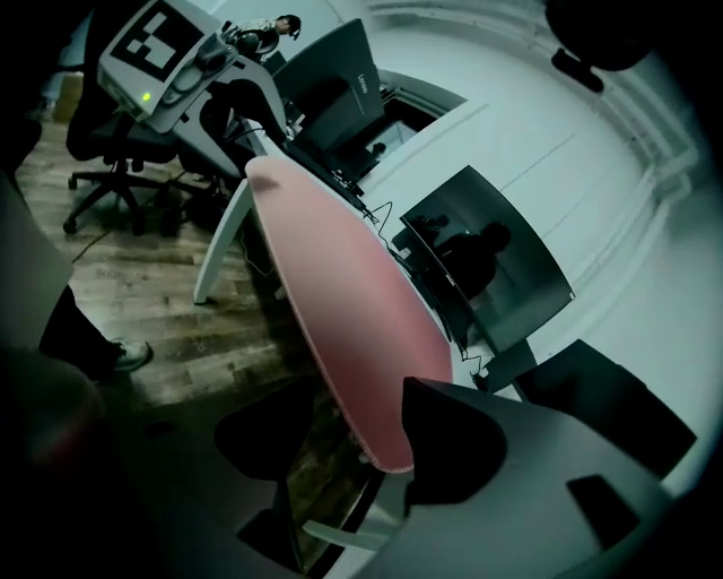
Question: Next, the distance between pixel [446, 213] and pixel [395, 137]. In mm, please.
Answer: 991

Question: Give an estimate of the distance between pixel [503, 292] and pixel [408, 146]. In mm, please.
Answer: 920

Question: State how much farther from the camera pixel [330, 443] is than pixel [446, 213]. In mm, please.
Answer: 164

